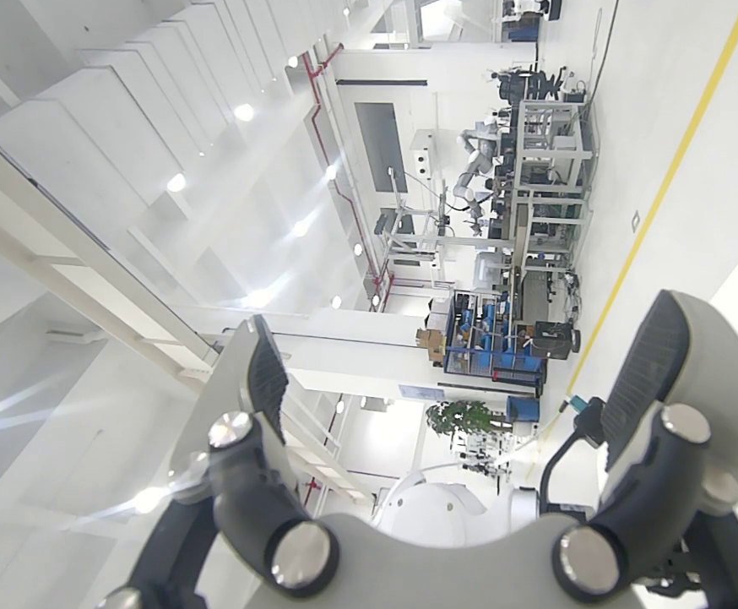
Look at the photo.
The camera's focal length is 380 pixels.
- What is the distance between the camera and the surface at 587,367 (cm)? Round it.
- Around 329 cm
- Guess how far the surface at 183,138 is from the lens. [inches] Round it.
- Around 200 in
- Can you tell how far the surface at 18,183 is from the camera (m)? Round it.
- Around 4.09 m
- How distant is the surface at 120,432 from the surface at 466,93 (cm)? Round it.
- Around 817 cm
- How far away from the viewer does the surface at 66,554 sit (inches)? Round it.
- Around 223 in
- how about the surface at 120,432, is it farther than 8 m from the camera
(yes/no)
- No
